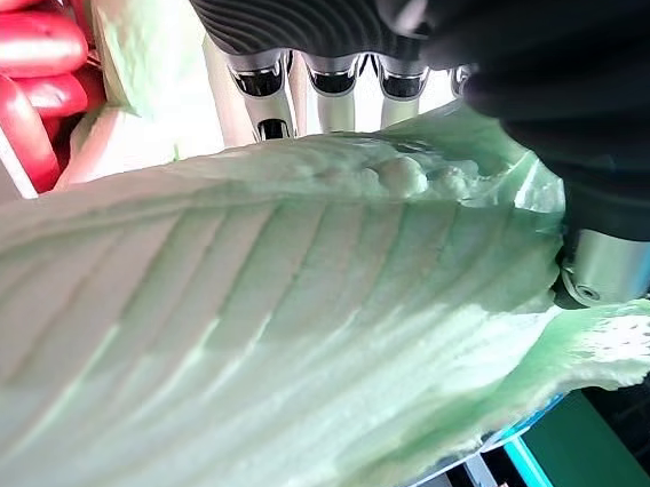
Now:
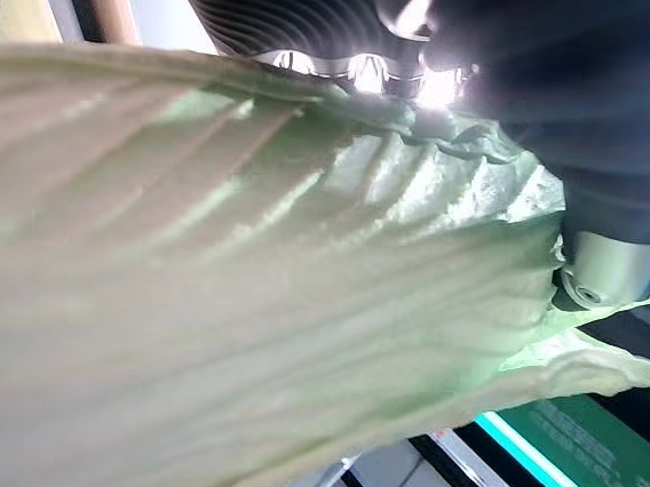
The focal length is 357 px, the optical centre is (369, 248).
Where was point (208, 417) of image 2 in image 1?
out of view
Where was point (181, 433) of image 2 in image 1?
out of view
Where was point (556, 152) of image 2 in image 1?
on the gripper
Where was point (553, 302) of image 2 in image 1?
on the gripper
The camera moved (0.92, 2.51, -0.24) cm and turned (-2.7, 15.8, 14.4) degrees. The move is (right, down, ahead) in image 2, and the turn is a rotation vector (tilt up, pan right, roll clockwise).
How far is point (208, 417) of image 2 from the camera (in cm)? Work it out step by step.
Match in image 1: out of view, so can't triangulate
Depth ≈ 6.9 cm
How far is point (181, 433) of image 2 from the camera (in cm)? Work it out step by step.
Match in image 1: out of view, so can't triangulate
Depth ≈ 6.8 cm
